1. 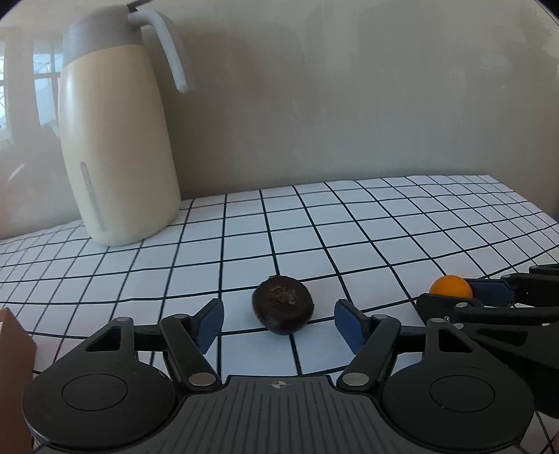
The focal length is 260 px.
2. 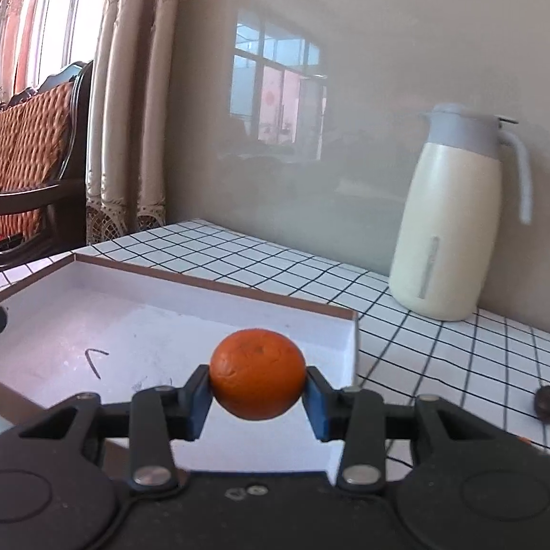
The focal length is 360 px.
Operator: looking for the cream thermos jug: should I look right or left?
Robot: Right.
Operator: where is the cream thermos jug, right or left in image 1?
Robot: Left.
